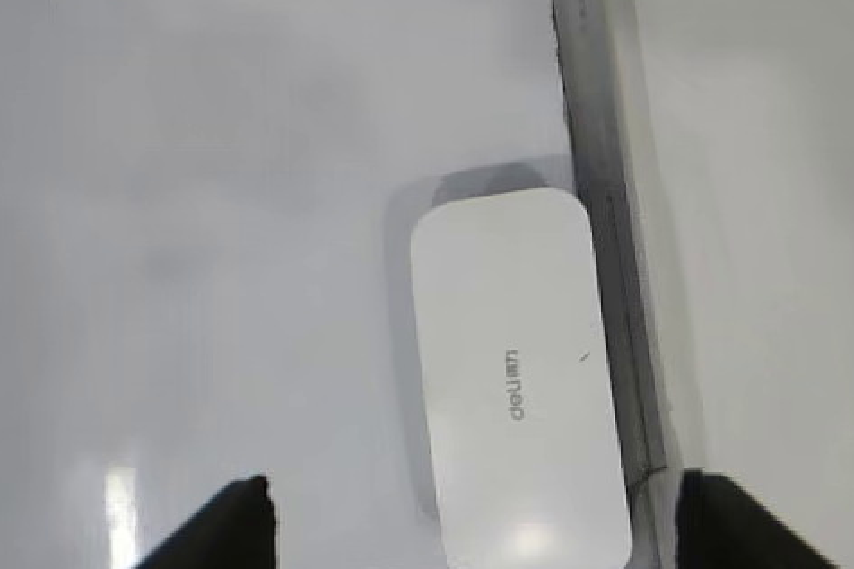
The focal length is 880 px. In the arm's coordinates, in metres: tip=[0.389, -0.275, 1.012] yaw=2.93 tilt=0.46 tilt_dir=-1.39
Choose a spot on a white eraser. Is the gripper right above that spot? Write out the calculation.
White eraser: at (519, 388)
Spot straight below the gripper: (555, 428)
Gap right in the image ≈ -0.012 m
Gap up in the image ≈ 0.013 m
Image right, in the arm's axes = (cos(yaw), sin(yaw)) = (cos(2.93), sin(2.93)) = (-0.978, 0.210)
Image up, in the arm's axes = (-sin(yaw), cos(yaw)) = (-0.210, -0.978)
Move = gap right · image right + gap up · image up = -0.012 · (-0.978, 0.210) + 0.013 · (-0.210, -0.978) = (0.009, -0.015) m
Goal = tip + move = (0.389, -0.275) + (0.009, -0.015) = (0.398, -0.290) m
Length of the move = √(0.009² + (-0.015)²) = 0.017 m
Lined up (within 0.02 m)? 0.017 < 0.02, so yes
